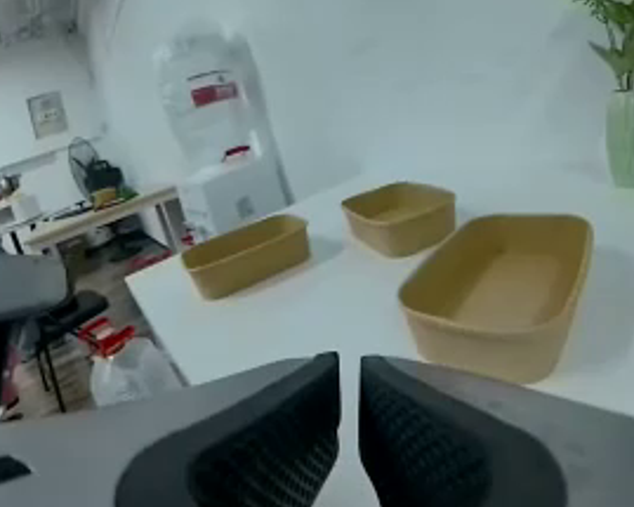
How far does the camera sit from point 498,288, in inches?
roughly 11.7 inches
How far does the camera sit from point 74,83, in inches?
roughly 160.1 inches
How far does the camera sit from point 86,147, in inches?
roughly 145.1 inches
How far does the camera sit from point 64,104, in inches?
roughly 160.5 inches
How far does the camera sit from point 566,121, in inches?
roughly 18.9 inches
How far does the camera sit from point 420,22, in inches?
roughly 23.2 inches
